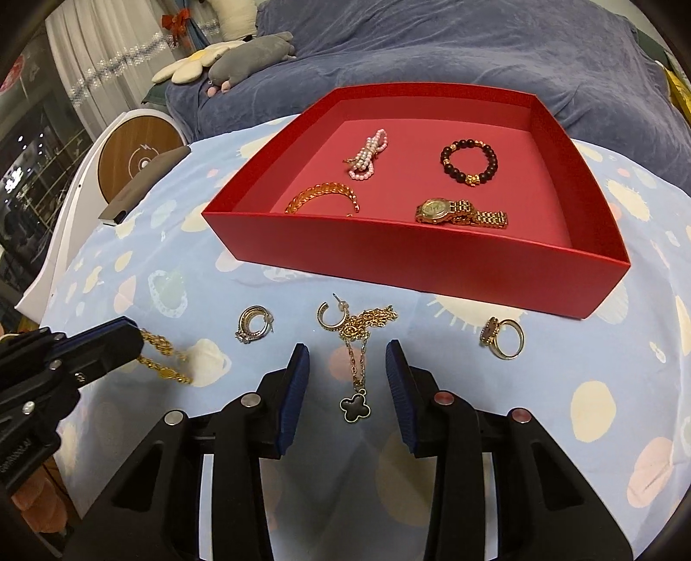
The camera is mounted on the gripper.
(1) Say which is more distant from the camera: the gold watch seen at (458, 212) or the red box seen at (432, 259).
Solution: gold watch
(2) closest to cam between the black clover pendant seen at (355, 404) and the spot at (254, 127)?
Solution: black clover pendant seen at (355, 404)
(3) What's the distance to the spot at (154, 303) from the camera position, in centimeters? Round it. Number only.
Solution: 18
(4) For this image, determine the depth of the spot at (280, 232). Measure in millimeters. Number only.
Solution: 138
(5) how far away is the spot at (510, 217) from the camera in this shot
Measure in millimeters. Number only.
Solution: 154
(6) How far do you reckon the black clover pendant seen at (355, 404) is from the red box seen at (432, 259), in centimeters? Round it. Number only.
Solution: 8
